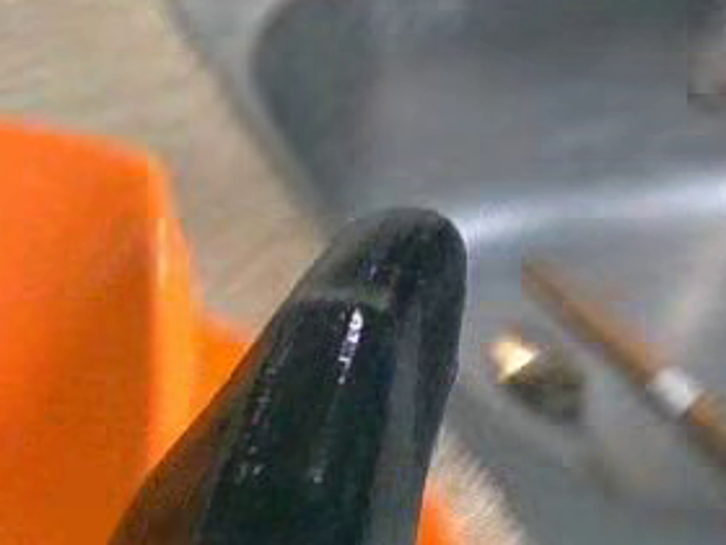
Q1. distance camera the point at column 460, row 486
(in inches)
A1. 10

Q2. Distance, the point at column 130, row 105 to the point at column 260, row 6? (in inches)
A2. 4

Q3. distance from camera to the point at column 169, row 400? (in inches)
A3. 8

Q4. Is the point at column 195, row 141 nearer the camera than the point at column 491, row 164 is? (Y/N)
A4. Y

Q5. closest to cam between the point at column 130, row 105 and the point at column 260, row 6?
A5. point at column 130, row 105

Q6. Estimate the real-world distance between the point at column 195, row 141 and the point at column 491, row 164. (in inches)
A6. 10

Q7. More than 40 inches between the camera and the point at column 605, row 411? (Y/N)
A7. N

